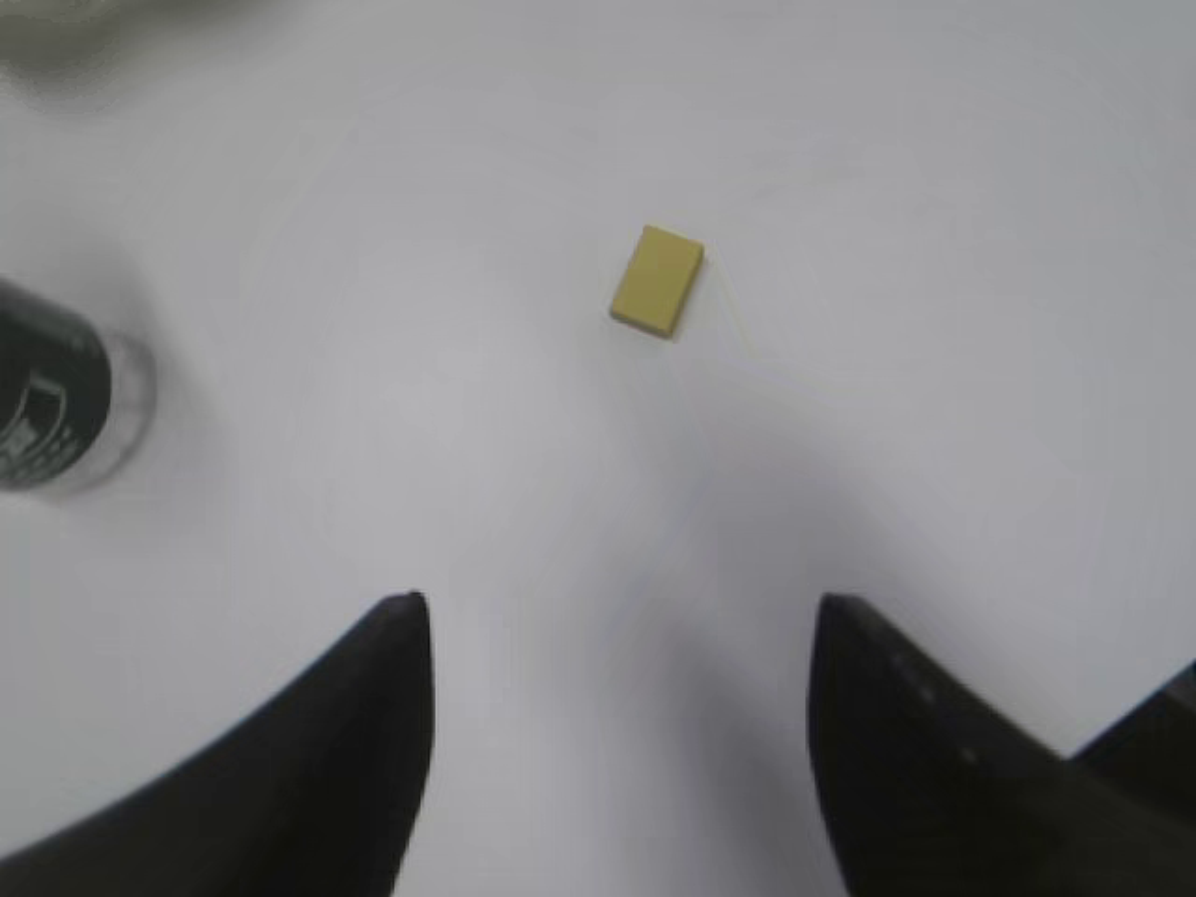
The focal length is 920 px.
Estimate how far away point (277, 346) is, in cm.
30.6
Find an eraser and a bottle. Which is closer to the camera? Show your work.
Eraser: at (656, 283), depth ≈ 29.2 cm
Bottle: at (47, 385), depth ≈ 24.9 cm
Depths: 24.9 < 29.2
Answer: bottle
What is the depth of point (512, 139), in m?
0.316
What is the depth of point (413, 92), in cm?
32.2
